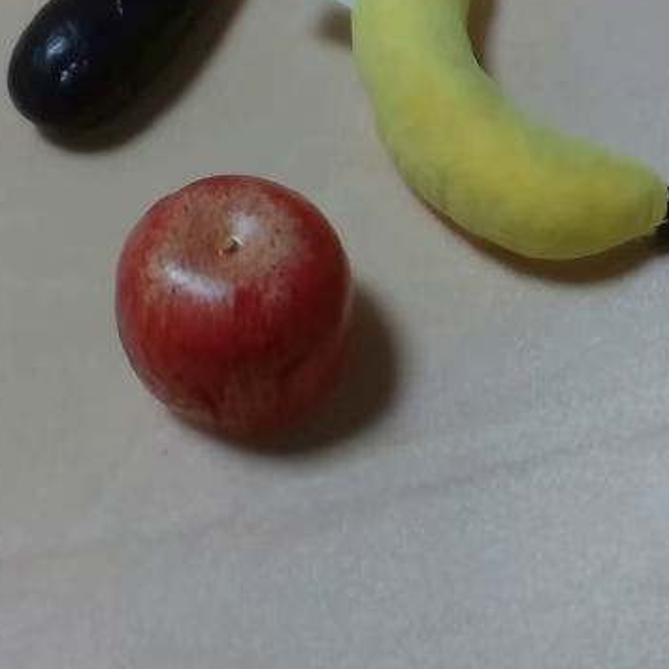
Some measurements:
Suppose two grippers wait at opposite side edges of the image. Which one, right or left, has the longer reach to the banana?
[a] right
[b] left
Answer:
[b]
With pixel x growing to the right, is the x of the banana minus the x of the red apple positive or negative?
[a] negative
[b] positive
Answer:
[b]
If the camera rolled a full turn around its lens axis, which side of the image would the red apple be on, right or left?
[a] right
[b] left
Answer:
[b]
